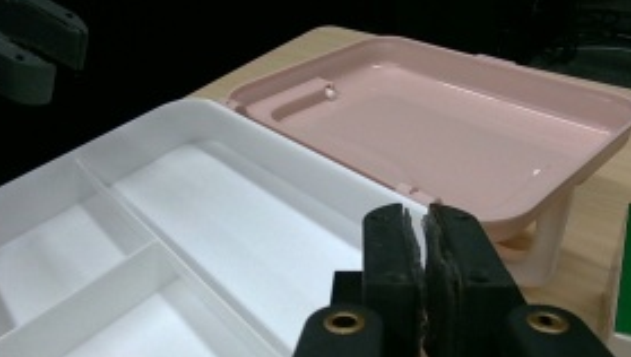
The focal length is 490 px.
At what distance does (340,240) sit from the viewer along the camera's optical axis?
0.225 meters

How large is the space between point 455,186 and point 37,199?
8.80 inches

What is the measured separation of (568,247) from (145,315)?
0.875 feet

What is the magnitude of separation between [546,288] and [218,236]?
0.205m

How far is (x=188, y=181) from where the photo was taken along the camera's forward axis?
28.8 centimetres

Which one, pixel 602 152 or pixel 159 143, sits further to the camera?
pixel 159 143

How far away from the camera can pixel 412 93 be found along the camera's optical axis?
0.353 metres

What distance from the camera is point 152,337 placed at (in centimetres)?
20.4

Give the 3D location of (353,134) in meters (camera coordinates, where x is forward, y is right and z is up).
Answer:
(0.319, 0.026, 0.028)

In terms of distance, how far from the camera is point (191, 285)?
0.216 m

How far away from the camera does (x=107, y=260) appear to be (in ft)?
0.826

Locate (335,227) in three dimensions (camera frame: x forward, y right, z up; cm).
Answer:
(23.1, 1.0, -2.3)

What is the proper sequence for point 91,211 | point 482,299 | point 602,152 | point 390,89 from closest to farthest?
point 482,299
point 602,152
point 91,211
point 390,89

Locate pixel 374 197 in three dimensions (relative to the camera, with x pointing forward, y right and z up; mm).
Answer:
(209, 26, -8)

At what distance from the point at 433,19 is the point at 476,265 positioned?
5.552 ft

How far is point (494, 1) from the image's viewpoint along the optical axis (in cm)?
152.9

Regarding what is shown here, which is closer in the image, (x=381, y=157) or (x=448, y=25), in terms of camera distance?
(x=381, y=157)

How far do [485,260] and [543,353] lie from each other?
0.022 m

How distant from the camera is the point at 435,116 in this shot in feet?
1.054

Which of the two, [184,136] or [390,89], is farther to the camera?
[390,89]

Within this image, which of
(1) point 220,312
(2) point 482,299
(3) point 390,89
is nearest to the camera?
(2) point 482,299

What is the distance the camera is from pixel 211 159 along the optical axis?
302mm

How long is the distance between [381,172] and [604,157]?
0.378ft
